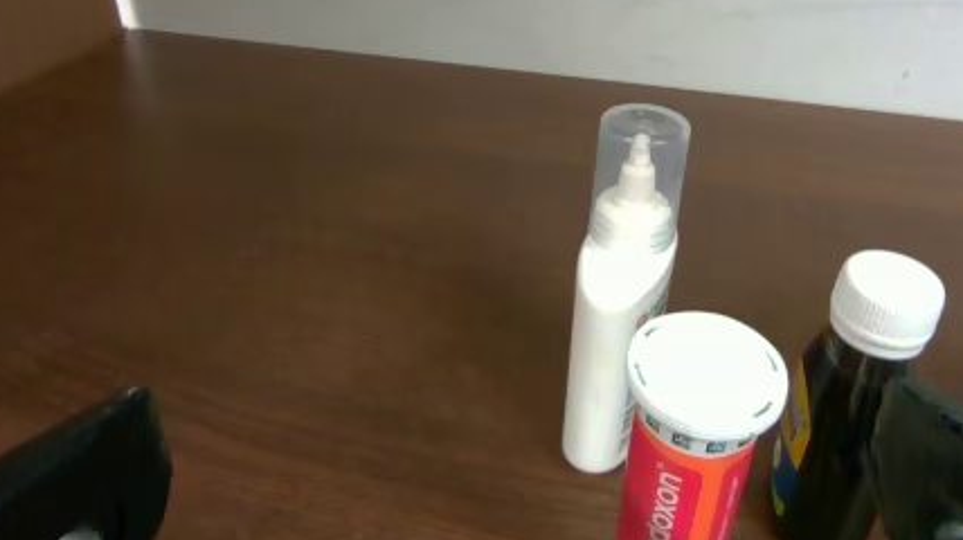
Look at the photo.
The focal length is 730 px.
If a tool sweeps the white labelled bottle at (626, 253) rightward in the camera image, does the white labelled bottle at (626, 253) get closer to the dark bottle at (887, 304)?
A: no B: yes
B
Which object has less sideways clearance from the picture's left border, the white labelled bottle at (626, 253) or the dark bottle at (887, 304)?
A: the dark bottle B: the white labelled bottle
B
